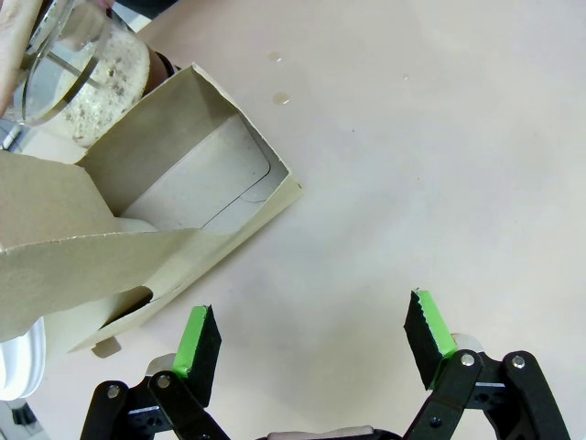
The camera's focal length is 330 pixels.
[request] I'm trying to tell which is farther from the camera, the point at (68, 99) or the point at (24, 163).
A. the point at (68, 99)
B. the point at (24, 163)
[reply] A
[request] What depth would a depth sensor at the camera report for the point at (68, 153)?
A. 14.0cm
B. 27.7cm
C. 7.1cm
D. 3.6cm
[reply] B
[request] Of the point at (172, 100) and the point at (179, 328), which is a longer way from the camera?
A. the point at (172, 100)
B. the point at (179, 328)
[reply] B
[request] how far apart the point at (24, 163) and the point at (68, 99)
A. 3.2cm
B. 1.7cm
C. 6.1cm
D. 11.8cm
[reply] C
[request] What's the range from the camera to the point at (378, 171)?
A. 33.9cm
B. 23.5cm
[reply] B
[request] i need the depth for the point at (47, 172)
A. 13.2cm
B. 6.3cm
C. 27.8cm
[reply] A
